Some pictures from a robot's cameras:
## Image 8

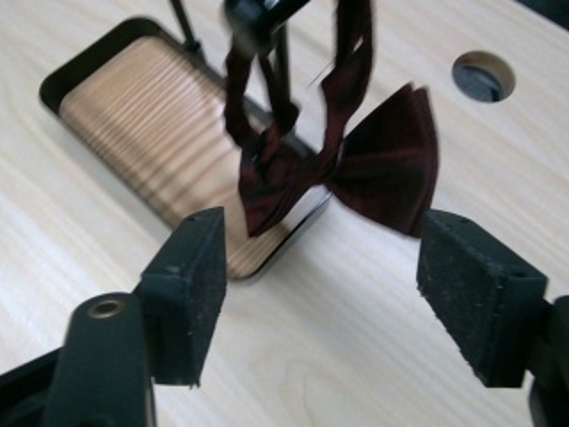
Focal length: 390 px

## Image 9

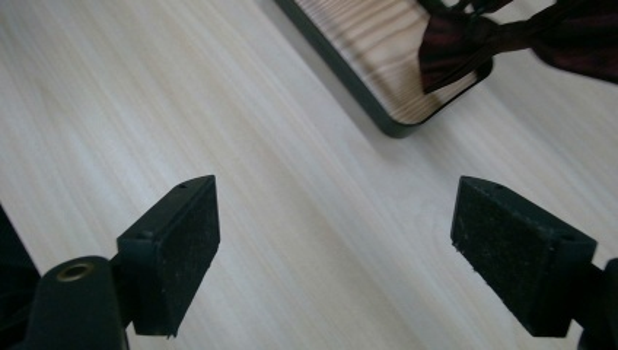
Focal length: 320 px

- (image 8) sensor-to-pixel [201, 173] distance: 26.6 cm.
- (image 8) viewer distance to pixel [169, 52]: 29.8 cm.
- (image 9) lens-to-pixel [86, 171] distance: 24.5 cm.
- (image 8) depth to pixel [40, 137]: 28.6 cm.
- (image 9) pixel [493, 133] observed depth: 25.7 cm.
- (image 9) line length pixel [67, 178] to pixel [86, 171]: 1.5 cm.
